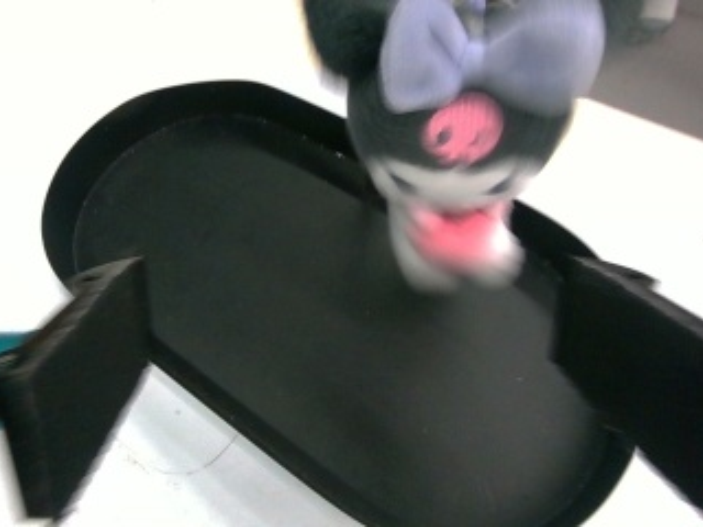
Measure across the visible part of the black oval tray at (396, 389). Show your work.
Actual span ~ 30.3 cm
Opposite edges: (93, 129), (616, 477)
Apparent span = sqrt((616 - 93)**2 + (477 - 129)**2) = 628 px
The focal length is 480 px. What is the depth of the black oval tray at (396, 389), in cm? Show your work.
Depth = focal length * actual span / apparent span = 480 * 30.3 / 628 = 23.2 cm
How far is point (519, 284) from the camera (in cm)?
23.0
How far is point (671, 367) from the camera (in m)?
0.07
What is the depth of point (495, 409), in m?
0.20
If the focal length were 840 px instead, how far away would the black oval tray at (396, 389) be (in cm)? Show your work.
Depth = focal length * actual span / apparent span = 840 * 30.3 / 628 = 40.5 cm
